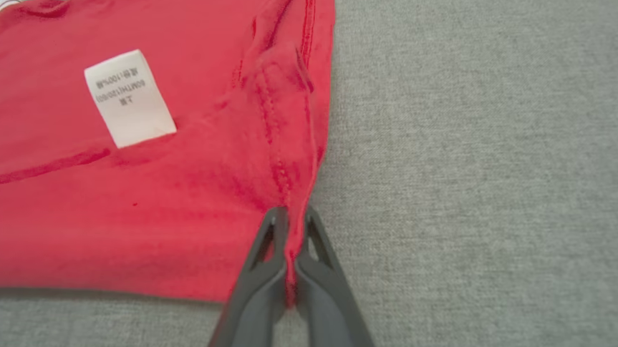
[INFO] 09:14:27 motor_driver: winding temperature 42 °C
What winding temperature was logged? 42 °C
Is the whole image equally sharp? No, the image is soft overall and the dark shapes at the bottom edge look blurry.
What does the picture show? A dark gripper at the bottom edge holds the edge of a red garment with a white tag, lying on a plain grey surface.
How far back from the lens is the label at (129,98) (cm)? Round it. about 13 cm
